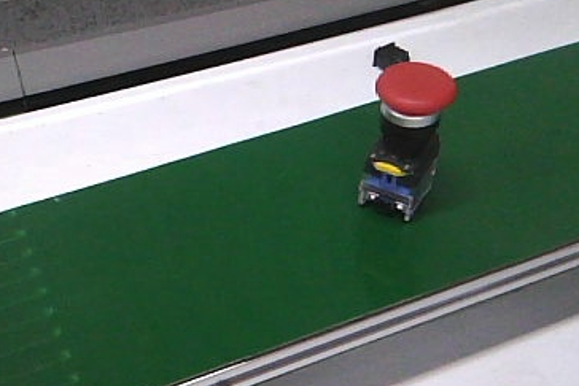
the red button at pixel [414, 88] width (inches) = 1.5
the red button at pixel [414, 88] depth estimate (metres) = 0.363
